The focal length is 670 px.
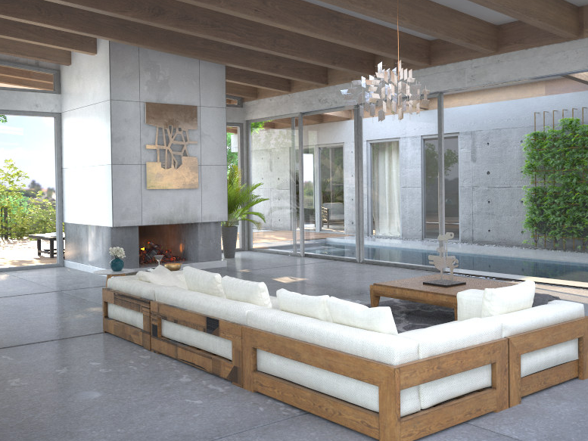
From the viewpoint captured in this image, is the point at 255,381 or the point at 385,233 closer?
the point at 255,381

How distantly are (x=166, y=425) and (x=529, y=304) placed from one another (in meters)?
2.47

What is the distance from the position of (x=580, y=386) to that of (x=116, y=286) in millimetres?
3933

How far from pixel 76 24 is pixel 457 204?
9.32 meters

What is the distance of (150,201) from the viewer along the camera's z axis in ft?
34.4

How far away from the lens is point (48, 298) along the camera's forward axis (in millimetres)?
8377

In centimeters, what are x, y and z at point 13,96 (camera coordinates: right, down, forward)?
(-467, -207, 1115)

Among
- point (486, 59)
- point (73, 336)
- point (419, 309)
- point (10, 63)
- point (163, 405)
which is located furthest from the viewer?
point (10, 63)

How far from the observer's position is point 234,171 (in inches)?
501

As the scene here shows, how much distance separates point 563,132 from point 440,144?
3942 mm

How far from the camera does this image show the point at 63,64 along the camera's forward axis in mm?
11238

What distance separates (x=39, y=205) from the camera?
1155cm

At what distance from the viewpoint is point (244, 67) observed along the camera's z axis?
1079cm

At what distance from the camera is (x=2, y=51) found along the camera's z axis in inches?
415

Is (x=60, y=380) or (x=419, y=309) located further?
(x=419, y=309)

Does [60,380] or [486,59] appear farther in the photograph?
[486,59]

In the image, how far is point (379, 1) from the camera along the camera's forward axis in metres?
7.67

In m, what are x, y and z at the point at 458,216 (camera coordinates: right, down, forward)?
(3.72, -0.09, 15.15)

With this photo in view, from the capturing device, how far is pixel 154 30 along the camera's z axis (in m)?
9.76

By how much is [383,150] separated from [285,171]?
2571 millimetres

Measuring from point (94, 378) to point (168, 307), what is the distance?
79 cm

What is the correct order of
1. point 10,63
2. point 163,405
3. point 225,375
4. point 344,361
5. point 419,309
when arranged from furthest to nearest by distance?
point 10,63
point 419,309
point 225,375
point 163,405
point 344,361

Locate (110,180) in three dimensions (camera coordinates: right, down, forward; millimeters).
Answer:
(-2754, -605, 10106)
